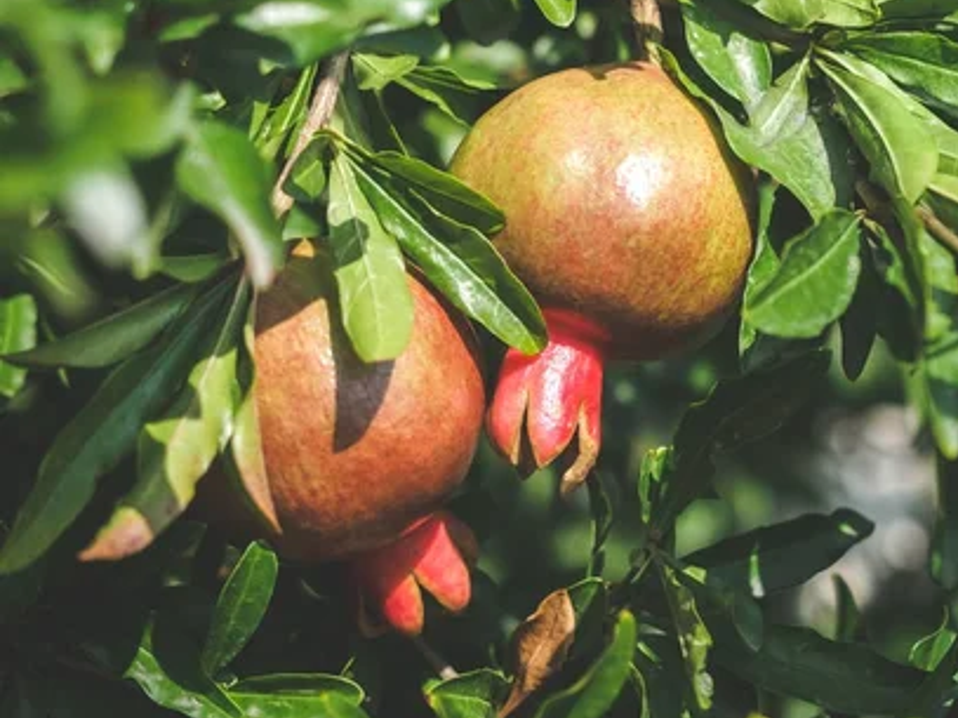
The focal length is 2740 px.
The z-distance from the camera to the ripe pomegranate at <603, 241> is 64.4 cm.
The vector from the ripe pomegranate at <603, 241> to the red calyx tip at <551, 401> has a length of 4.4 cm.
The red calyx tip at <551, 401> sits 66.2 cm from the camera.
